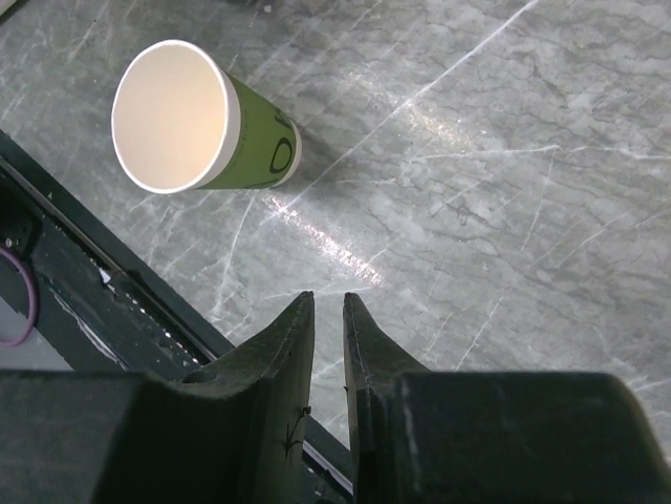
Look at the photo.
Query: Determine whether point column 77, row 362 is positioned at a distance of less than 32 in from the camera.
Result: Yes
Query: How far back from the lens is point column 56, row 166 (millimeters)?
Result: 445
